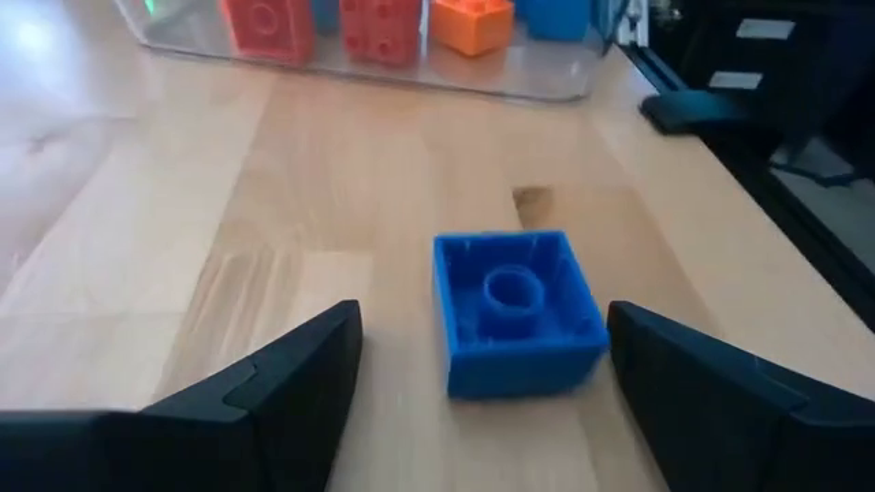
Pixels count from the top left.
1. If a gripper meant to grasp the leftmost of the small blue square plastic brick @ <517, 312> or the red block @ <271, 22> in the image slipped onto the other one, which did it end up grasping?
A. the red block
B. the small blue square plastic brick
B
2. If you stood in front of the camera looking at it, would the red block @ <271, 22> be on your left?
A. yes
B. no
B
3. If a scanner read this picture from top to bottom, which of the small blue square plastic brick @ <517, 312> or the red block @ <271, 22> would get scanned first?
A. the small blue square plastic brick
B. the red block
B
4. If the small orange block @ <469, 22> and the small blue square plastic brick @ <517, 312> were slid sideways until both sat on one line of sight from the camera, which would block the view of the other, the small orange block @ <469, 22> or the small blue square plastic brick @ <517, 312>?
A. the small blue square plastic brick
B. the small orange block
A
